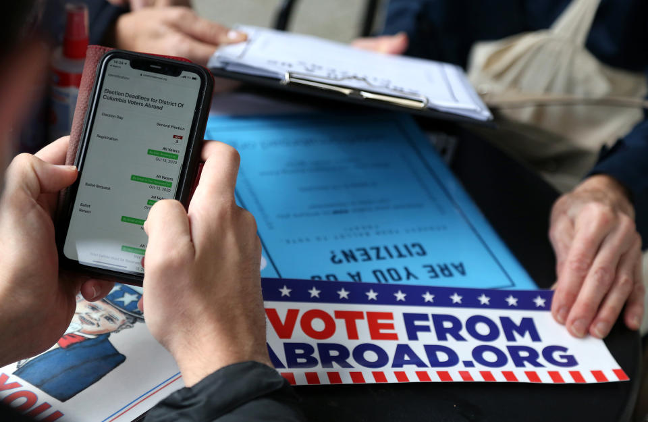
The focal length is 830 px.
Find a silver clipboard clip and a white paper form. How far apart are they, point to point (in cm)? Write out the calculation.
Silver clipboard clip: at (356, 92), depth ≈ 64.5 cm
White paper form: at (352, 70), depth ≈ 70.3 cm
Offset across the image ≈ 2.7 cm
Depth offset = 70.3 - 64.5 = 5.8 cm
Total distance = √(offset across the image² + depth offset²) = √(2.7² + 5.8²) = 6.4 cm
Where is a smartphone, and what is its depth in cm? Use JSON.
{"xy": [131, 159], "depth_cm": 50.6}
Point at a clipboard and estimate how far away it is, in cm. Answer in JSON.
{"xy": [347, 93], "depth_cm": 64.1}
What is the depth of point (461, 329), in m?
0.578
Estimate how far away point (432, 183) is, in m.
0.715
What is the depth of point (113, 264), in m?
0.505
